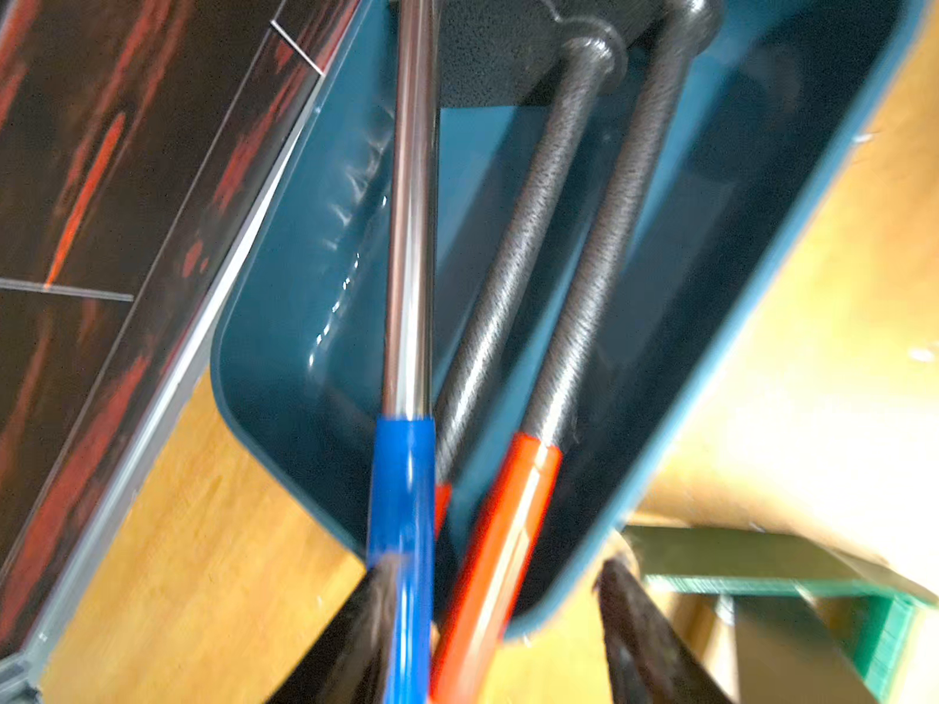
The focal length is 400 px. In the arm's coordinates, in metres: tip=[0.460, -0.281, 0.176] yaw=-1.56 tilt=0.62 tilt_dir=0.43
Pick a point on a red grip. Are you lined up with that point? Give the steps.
Red grip: pixel (496, 561)
Spot straight below the gripper: (537, 492)
Error right in the image ≈ -0.016 m
Error up in the image ≈ -0.026 m
Image right, in the arm's axes = (cos(yaw), sin(yaw)) = (cos(-1.56), sin(-1.56)) = (0.011, -1.000)
Image up, in the arm's axes = (-sin(yaw), cos(yaw)) = (1.000, 0.011)
Move = error right · image right + error up · image up = -0.016 · (0.011, -1.000) + (-0.026) · (1.000, 0.011) = (-0.026, 0.016) m
Target = tip + move = (0.460, -0.281) + (-0.026, 0.016) = (0.434, -0.265) m
Length of the move = √((-0.026)² + 0.016²) = 0.031 m
Lined up (within 0.02 m)? 0.031 ≥ 0.02, so no
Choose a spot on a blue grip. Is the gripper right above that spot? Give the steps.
Blue grip: pixel (402, 490)
Spot straight below the gripper: (537, 492)
Error right in the image ≈ -0.047 m
Error up in the image ≈ 0.007 m
Image right, in the arm's axes = (cos(yaw), sin(yaw)) = (cos(-1.56), sin(-1.56)) = (0.011, -1.000)
Image up, in the arm's axes = (-sin(yaw), cos(yaw)) = (1.000, 0.011)
Move = error right · image right + error up · image up = -0.047 · (0.011, -1.000) + 0.007 · (1.000, 0.011) = (0.006, 0.047) m
Target = tip + move = (0.460, -0.281) + (0.006, 0.047) = (0.466, -0.234) m
Length of the move = √(0.006² + 0.047²) = 0.047 m
Lined up (within 0.02 m)? 0.047 ≥ 0.02, so no
